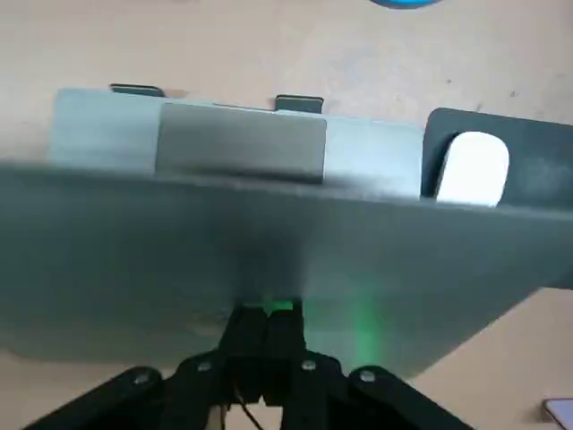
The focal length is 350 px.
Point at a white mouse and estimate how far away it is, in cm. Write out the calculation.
Pixel: (471, 167)
Opposite edges: (443, 163), (506, 176)
Size in pixels = sqrt((506 - 443)**2 + (176 - 163)**2) = 64 px
True size ~ 5.9 cm
Distance = focal length * true size / size in pixels = 350 * 5.9 / 64 = 32.3 cm
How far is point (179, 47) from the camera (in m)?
0.292
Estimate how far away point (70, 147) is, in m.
0.271
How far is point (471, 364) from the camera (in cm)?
39.2
